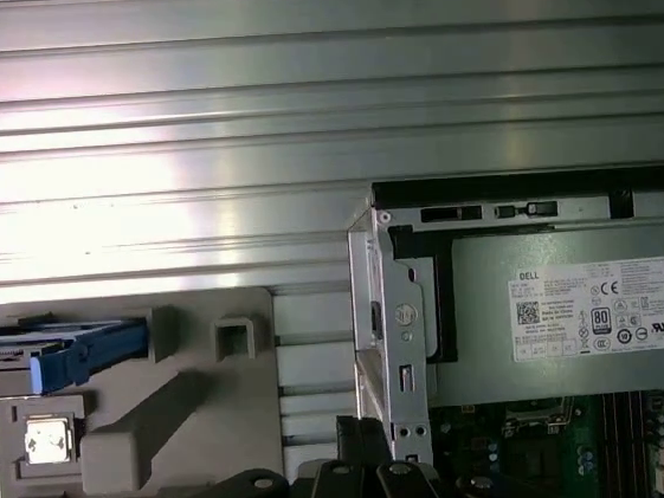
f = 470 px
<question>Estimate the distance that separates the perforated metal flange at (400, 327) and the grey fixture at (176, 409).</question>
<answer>Looks like 7.3 in.</answer>
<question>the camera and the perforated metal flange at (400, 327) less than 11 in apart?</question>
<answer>Yes</answer>
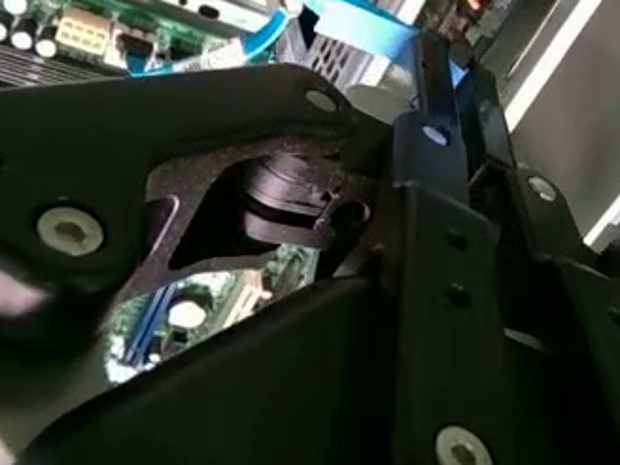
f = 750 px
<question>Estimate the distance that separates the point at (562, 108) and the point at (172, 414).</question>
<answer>Looks like 9.3 in.</answer>
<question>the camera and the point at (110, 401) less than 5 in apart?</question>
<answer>Yes</answer>
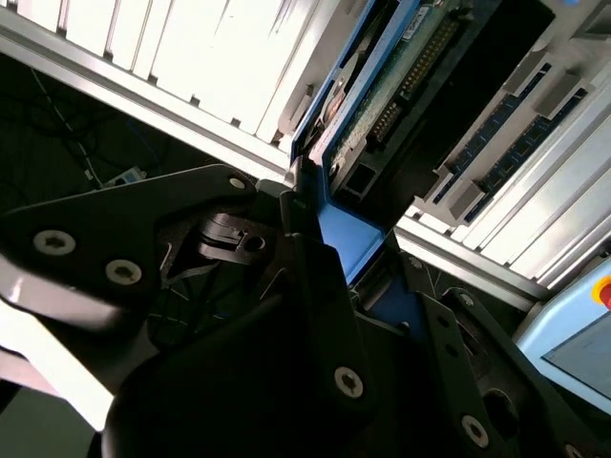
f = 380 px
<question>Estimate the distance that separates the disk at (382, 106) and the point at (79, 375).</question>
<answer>Looks like 4.2 in.</answer>
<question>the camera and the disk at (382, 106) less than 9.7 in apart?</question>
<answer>Yes</answer>
